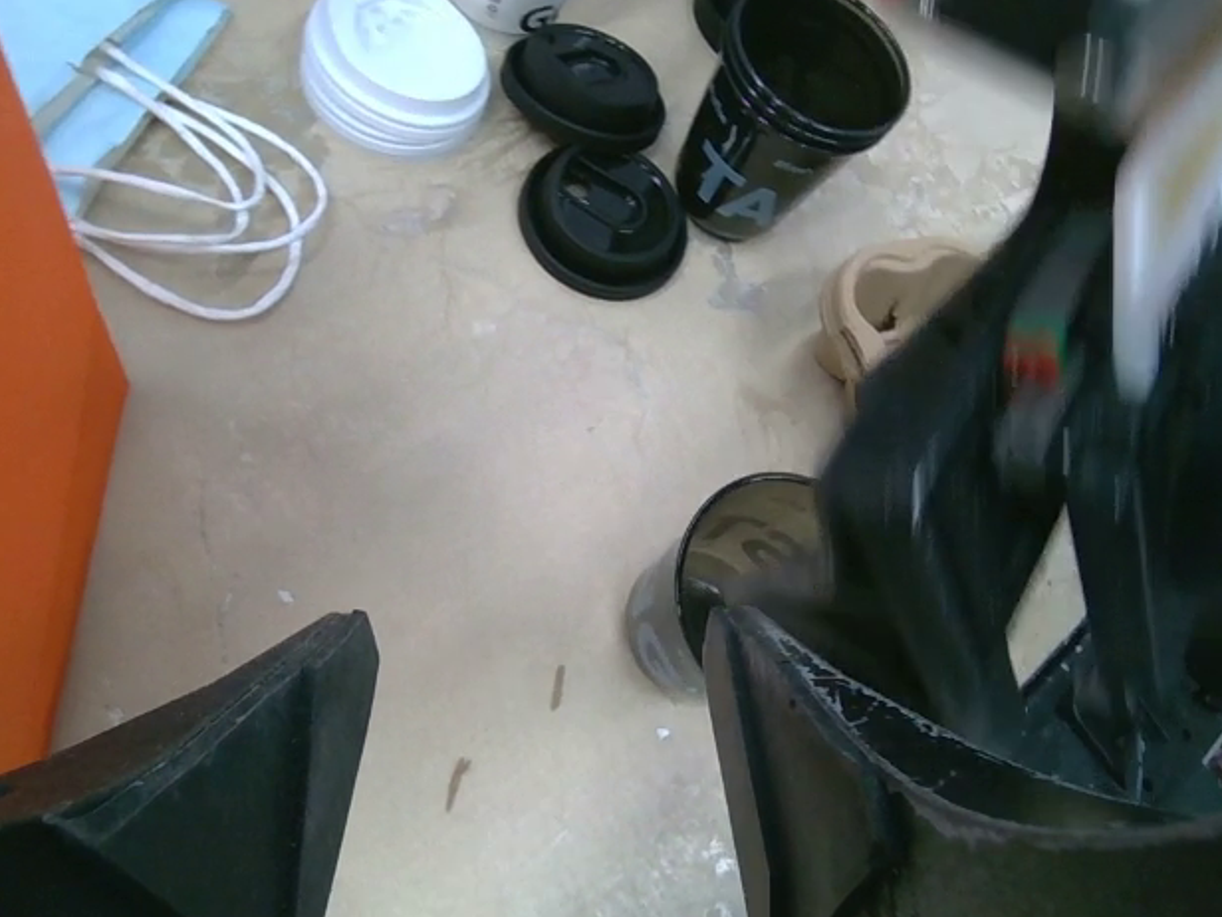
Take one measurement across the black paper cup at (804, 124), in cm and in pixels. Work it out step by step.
Physical size ≈ 7.7 cm
Endpoints: (706, 90), (869, 147)
Size in the image = sqrt((869 - 706)^2 + (147 - 90)^2) = 173 px
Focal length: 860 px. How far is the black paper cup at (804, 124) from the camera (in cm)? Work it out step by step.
Depth = focal length * physical size / size in the image = 860 * 7.7 / 173 = 38.3 cm
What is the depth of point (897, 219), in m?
0.507
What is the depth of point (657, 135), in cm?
44.2
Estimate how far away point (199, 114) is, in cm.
38.4
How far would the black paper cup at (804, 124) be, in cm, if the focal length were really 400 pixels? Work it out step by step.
Depth = focal length * physical size / size in the image = 400 * 7.7 / 173 = 17.8 cm
